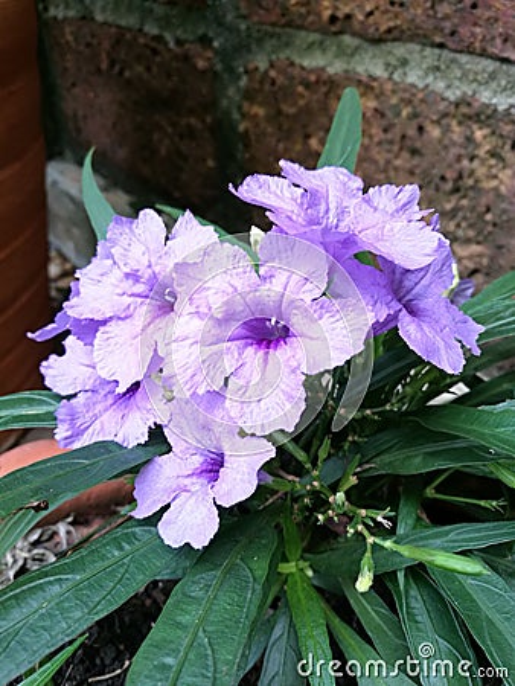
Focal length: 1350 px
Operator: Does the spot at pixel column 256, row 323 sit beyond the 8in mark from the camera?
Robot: Yes.
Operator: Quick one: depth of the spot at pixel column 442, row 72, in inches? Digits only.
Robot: 19
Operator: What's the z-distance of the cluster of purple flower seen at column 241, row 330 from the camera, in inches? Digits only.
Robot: 13
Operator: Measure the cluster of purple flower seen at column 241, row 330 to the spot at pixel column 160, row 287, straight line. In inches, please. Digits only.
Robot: 1
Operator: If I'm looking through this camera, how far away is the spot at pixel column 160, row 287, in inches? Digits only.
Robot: 14
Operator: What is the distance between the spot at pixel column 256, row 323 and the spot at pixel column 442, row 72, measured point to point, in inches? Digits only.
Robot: 7
